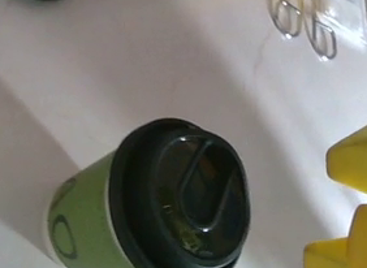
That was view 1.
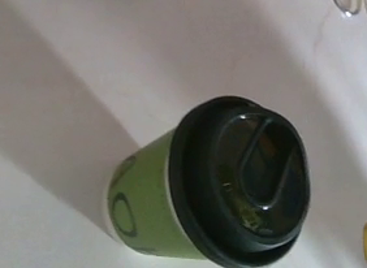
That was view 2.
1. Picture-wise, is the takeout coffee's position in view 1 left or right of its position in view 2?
Left.
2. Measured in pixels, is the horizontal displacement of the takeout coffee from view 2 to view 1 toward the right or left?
Left.
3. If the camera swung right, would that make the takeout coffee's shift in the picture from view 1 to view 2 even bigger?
No.
